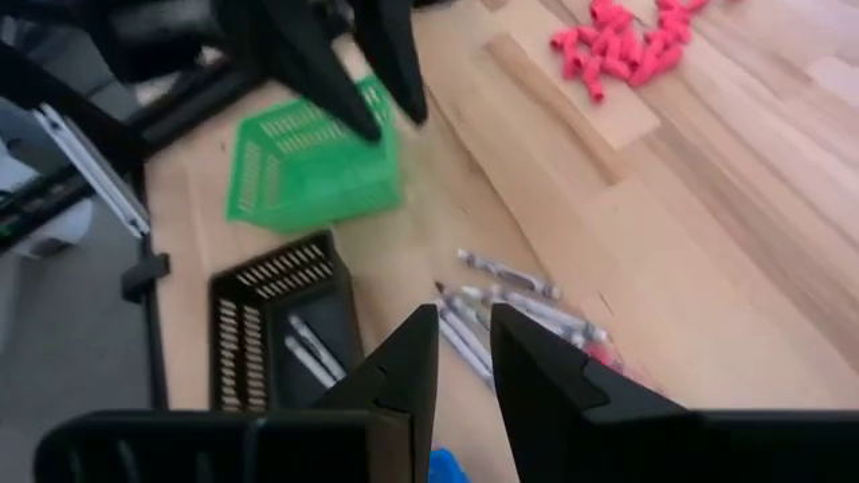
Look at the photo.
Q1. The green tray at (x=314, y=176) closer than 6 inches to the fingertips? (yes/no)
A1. no

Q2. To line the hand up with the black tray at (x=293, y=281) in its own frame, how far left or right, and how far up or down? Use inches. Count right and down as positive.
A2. [-5, 4]

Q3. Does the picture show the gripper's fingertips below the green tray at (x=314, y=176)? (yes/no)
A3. yes

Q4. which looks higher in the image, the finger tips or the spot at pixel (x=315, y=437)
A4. the finger tips

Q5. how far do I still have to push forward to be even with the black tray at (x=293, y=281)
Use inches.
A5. 9

